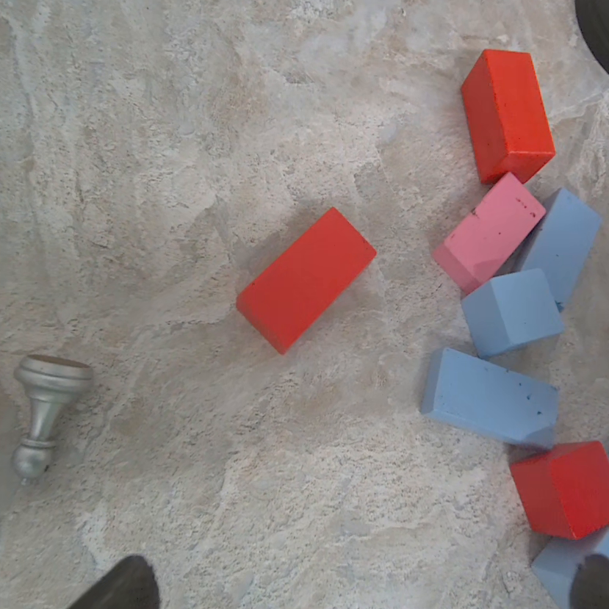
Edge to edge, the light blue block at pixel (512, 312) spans 3.9 cm.
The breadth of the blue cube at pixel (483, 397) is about 2.9 cm.
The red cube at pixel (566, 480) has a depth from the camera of 19.9 cm.
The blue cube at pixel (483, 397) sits 21.5 cm from the camera.
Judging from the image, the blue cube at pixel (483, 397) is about 6.2 cm long.
